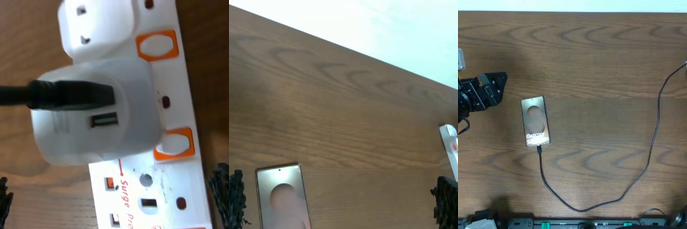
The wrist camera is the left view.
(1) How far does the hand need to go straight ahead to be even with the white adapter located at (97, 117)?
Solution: 1.0 cm
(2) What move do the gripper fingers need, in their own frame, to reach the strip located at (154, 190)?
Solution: 3.0 cm to the right / 1.5 cm down / 1.5 cm forward
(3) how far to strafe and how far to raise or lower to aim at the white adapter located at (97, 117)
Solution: 0.1 cm to the left / 3.2 cm up
